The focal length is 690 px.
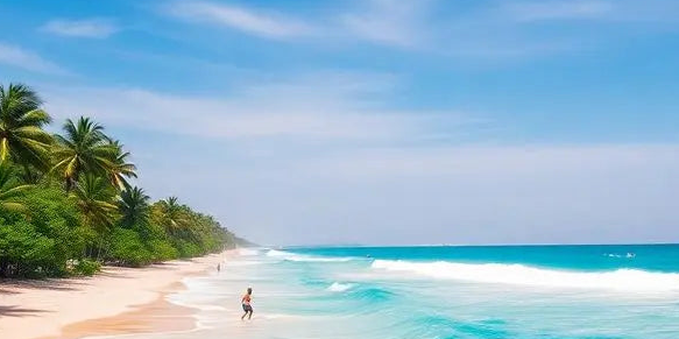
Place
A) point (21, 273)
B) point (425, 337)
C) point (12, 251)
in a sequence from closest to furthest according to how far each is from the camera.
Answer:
point (425, 337)
point (12, 251)
point (21, 273)

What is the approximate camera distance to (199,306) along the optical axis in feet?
90.5

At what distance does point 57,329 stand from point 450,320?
11138mm

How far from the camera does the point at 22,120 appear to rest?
3796 cm

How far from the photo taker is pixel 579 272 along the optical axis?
55.5 m

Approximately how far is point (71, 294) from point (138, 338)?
608 inches

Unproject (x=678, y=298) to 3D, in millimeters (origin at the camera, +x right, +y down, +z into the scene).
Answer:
(15228, 5784, 29316)

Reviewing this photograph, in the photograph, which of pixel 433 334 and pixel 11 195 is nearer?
pixel 433 334

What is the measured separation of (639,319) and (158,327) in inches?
576

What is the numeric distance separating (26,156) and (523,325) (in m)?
29.5

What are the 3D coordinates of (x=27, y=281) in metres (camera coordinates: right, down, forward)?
(-15.83, 5.77, 36.46)

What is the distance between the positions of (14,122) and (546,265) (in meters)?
57.3

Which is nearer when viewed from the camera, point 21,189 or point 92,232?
point 21,189

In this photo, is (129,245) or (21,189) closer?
(21,189)

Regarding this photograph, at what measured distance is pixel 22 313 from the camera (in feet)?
71.7

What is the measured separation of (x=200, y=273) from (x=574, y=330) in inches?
1913

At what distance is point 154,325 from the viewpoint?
20.5m

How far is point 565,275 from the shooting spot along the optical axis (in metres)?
48.4

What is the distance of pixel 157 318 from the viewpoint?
22537 mm

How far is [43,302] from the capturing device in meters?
26.6

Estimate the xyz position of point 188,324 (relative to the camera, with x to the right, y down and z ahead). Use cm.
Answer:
(-452, 468, 2094)

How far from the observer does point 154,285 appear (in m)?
41.1

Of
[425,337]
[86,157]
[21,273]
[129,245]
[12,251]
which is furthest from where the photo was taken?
[129,245]
